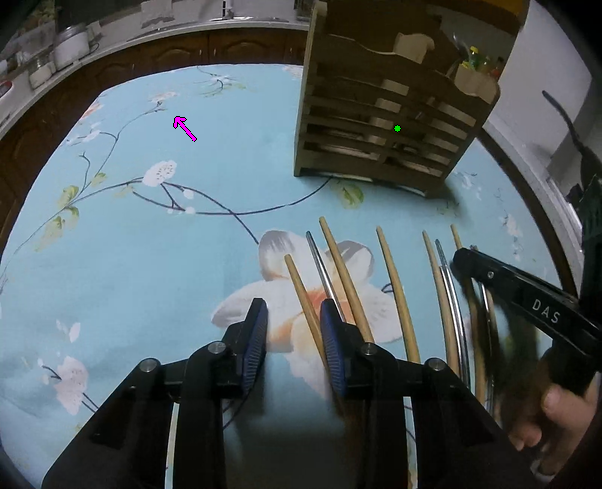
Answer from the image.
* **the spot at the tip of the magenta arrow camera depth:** 22 cm
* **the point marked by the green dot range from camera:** 14 cm
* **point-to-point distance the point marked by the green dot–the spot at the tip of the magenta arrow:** 23 cm
